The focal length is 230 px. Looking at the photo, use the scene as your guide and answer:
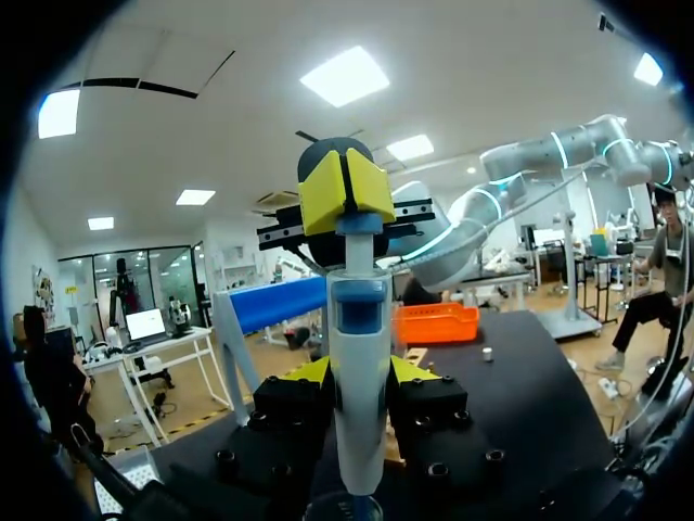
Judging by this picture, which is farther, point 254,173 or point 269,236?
point 254,173

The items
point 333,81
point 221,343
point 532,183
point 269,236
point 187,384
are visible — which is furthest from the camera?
point 532,183

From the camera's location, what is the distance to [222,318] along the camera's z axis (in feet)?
0.946

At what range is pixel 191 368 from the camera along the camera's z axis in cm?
243.1

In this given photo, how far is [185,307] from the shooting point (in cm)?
144.7

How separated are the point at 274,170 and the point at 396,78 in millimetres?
2205

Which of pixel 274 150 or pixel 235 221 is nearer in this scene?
pixel 274 150

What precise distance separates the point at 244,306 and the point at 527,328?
756mm

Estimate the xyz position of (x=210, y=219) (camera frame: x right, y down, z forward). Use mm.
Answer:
(-3185, -1122, 4166)

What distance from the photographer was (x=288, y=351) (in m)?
3.025

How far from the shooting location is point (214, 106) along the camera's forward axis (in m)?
1.388

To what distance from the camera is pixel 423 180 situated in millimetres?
4453

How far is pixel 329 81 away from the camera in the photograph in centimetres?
142.8

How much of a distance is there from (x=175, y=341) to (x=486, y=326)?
6.090ft

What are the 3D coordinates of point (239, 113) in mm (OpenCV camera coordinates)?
(-1155, -1536, 1622)

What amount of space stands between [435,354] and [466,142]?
11.850 feet

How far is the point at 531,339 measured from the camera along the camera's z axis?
48.6cm
